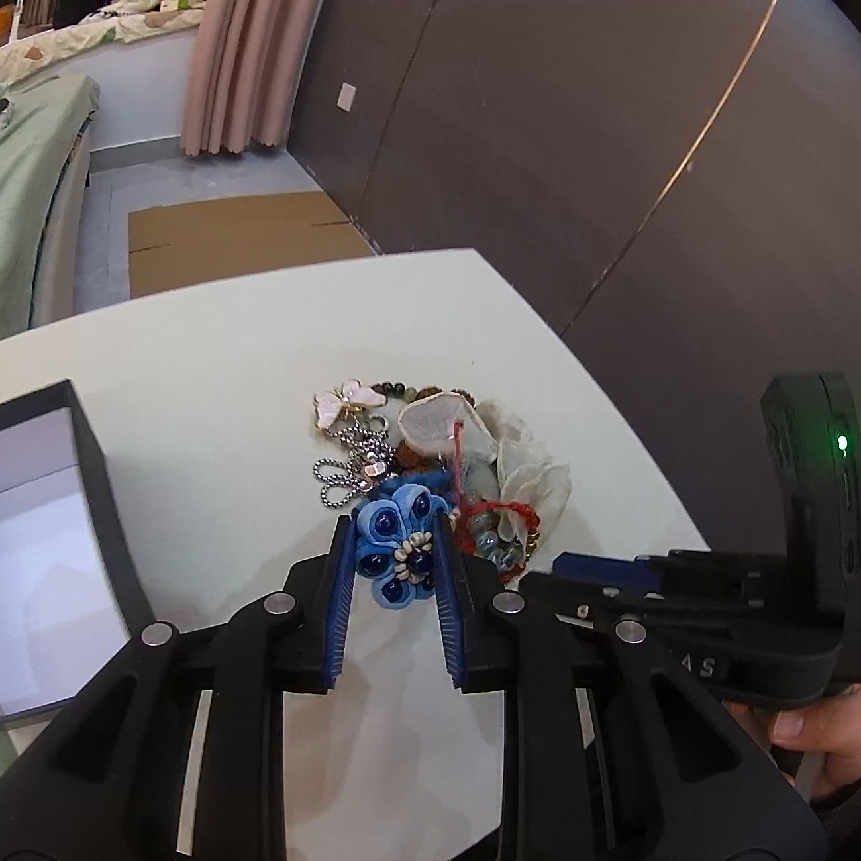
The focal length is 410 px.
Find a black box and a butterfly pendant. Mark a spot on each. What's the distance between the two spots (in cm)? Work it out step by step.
Black box: pixel (60, 593), depth ≈ 12.4 cm
Butterfly pendant: pixel (351, 399), depth ≈ 22.1 cm
Gap across the image ≈ 15.4 cm
Depth gap = 22.1 - 12.4 = 9.7 cm
Straight-line distance = √(gap across the image² + depth gap²) = √(15.4² + 9.7²) = 18.2 cm
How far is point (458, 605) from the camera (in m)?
0.079
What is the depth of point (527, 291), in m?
0.745
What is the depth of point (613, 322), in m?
0.609
